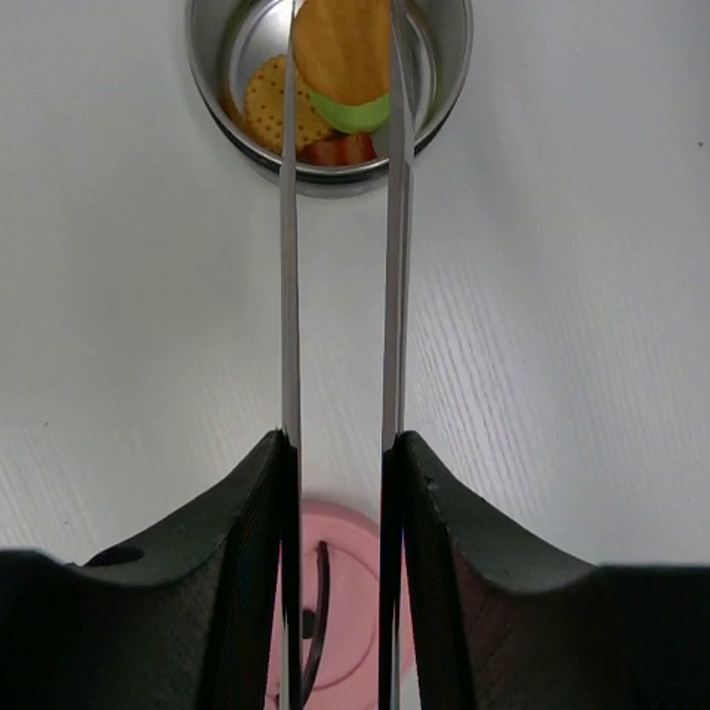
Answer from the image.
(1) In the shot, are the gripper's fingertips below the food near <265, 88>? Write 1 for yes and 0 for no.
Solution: 1
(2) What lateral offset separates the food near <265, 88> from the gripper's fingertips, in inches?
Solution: 1.6 left
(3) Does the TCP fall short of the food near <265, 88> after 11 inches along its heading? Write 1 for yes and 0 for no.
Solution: 0
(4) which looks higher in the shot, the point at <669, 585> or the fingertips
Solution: the fingertips
